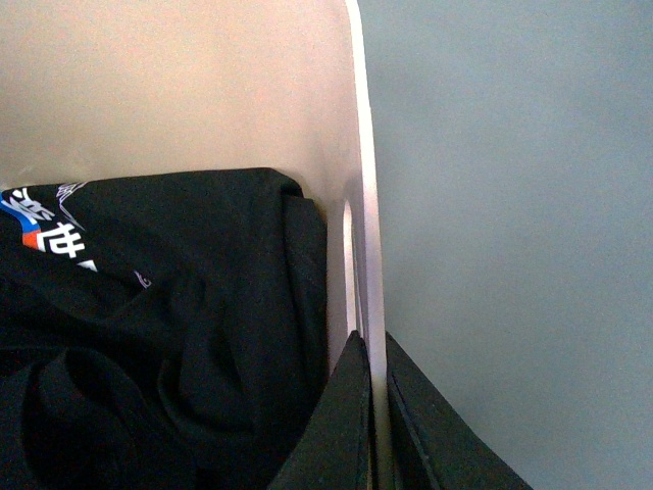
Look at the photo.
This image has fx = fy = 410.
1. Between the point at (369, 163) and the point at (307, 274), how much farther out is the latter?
128 mm
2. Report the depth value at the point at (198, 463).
214 mm
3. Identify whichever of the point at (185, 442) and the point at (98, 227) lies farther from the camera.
the point at (98, 227)
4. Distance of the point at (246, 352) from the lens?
206 mm
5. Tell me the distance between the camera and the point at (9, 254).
263 mm
